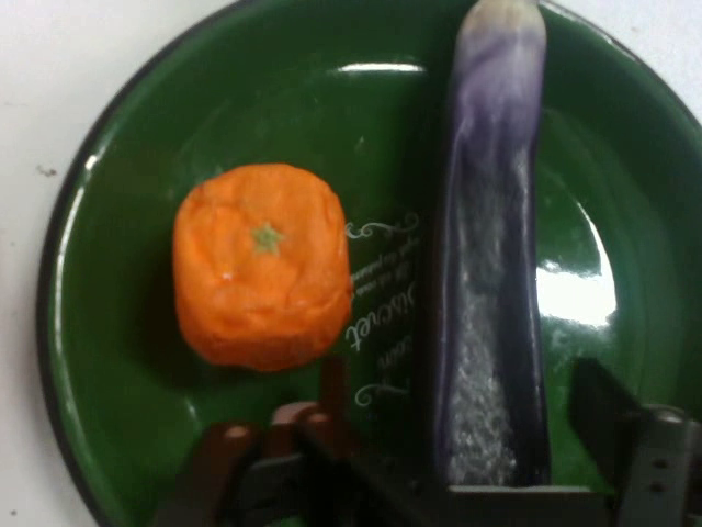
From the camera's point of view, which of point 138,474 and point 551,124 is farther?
point 551,124

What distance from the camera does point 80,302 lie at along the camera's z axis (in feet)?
0.648

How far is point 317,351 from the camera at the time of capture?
0.201m

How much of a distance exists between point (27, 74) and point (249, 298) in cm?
12.5

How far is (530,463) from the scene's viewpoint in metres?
0.193

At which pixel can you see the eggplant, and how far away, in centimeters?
[495, 276], 20.2 centimeters

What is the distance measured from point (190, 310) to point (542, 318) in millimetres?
125

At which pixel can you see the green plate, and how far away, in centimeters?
(131, 438), 20.1 centimeters

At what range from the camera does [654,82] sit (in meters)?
0.229

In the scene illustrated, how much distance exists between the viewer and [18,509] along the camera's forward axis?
0.200 metres

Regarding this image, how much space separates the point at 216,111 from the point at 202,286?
0.244 ft

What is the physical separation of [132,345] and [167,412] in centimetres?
2.4

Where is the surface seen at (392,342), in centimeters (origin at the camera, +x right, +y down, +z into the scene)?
(1.4, 2.7, 22.8)

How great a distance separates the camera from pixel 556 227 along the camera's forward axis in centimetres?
24.5

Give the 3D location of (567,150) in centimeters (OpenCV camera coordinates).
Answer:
(8.0, -4.1, 24.8)

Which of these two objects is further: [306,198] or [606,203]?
[606,203]

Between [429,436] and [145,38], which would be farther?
[145,38]

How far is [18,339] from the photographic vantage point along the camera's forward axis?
0.699ft

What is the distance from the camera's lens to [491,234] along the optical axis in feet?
0.670
